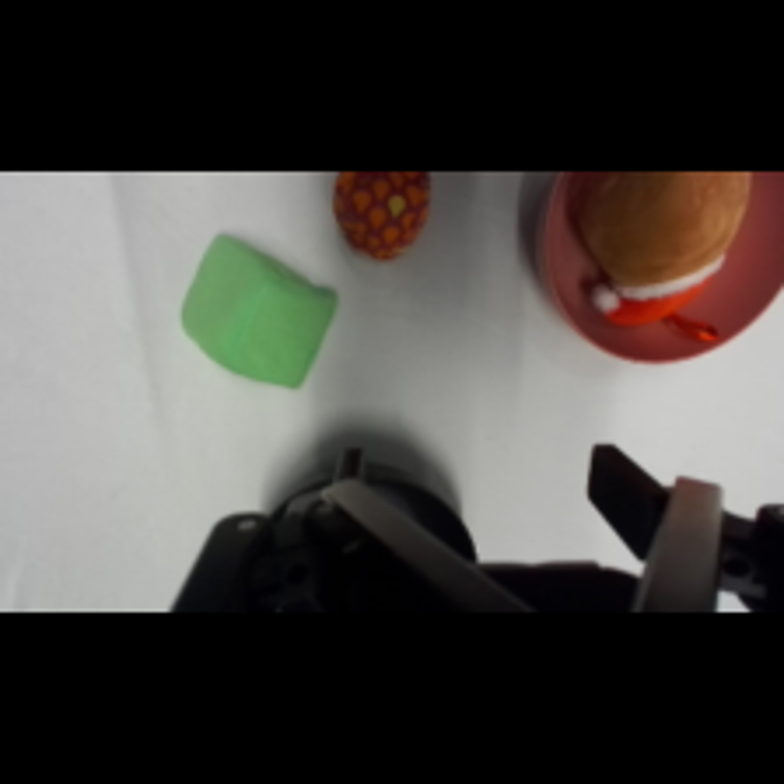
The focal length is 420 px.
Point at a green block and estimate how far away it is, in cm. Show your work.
Position in the image: (260, 309)
Edge pixels: (193, 284), (321, 348)
Size in the image = √((321 - 193)² + (348 - 284)²) = 143 px
True size ≈ 10.1 cm
Distance from the camera = focal length × true size / size in the image = 420 × 10.1 / 143 = 29.7 cm
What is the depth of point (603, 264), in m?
0.290
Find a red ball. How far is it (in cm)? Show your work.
Position in the image: (383, 208)
Edge pixels: (337, 215), (425, 215)
Size in the image = 425 - 337 = 88 px
True size ≈ 5.6 cm
Distance from the camera = focal length × true size / size in the image = 420 × 5.6 / 88 = 26.7 cm
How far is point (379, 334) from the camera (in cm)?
33.6
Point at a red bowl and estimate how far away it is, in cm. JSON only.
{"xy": [596, 313], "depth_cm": 32.6}
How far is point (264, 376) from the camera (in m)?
0.314
